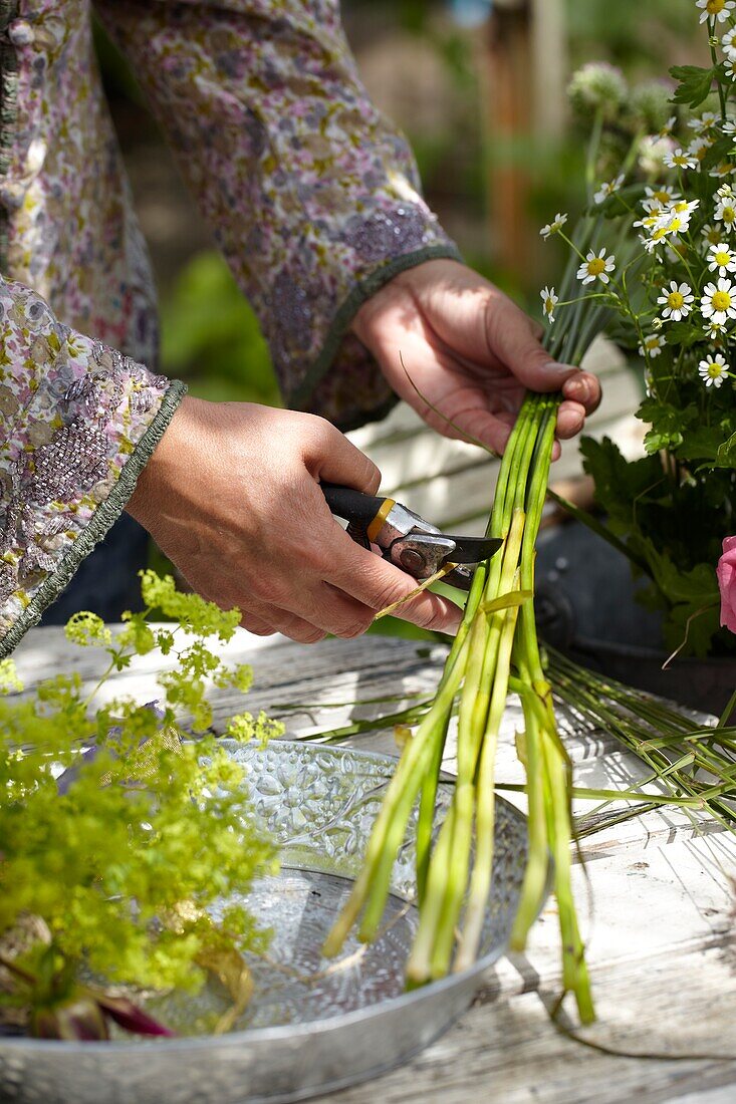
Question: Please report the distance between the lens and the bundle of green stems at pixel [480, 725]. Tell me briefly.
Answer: Estimated at 67.1 centimetres.

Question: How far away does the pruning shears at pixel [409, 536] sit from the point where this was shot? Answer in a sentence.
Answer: It's 76.6 centimetres away.

